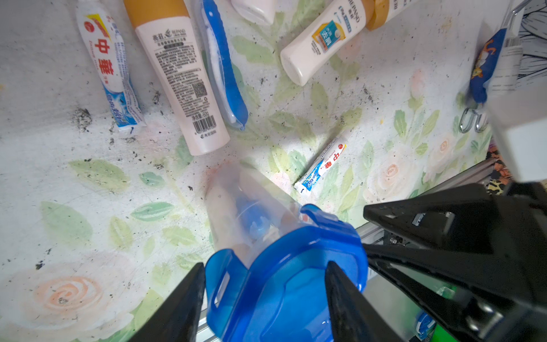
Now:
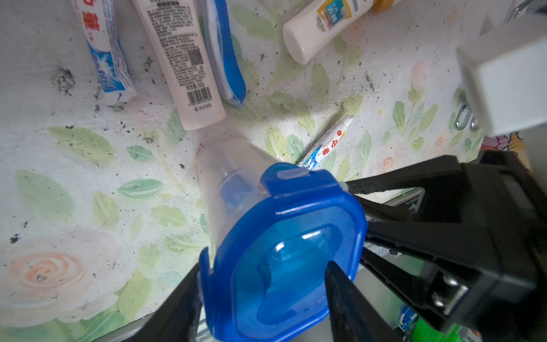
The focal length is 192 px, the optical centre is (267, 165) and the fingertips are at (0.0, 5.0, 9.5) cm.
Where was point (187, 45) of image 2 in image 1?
[192, 80]
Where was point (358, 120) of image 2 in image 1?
[359, 131]
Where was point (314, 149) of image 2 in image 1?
[316, 163]
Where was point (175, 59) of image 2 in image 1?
[181, 94]
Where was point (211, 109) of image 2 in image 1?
[216, 135]
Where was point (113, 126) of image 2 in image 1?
[126, 156]
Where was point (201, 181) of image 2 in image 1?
[209, 201]
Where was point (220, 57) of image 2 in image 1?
[223, 87]
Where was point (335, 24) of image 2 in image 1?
[329, 46]
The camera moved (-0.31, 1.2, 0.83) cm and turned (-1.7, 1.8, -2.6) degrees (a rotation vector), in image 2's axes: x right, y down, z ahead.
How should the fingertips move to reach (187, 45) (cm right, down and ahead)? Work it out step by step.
Same point in image 1: (192, 80)
Lens distortion: small
Without the rotation = (192, 80) rotated by (1.7, -1.8, 2.6) degrees = (188, 68)
Shift in y = 68 - 45 = 23 px
Pixels from centre = 68 - 165 = -97 px
Depth = (focal length · move down - pixels from centre · move ahead) / shift = (192 · 1.2 - (-97) · 0.83) / 23 = (230.4 - (-80.51)) / 23 = 310.91 / 23 = 13.5 cm
Right of the camera ≈ -5.6 cm
Down from the camera ≈ -7.9 cm
From the fingertips = (right, down, depth) - fingertips = (-5.6, -7.9, 13.5) - (0.0, 5.0, 9.5) = (-5.6, -12.9, 4.0) cm
Between the fingers? no
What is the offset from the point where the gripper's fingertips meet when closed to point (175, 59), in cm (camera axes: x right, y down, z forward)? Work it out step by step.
Same point in image 1: (181, 94)
Lens distortion: small, but non-square pixels can throw off triangulation
Depth ≈ 14.4 cm
Right of the camera ≈ -6.9 cm
Down from the camera ≈ -7.4 cm
From the fingertips = (right, down, depth) - fingertips = (-6.9, -7.4, 14.4) - (0.0, 5.0, 9.5) = (-6.9, -12.4, 4.9) cm
Between the fingers? no
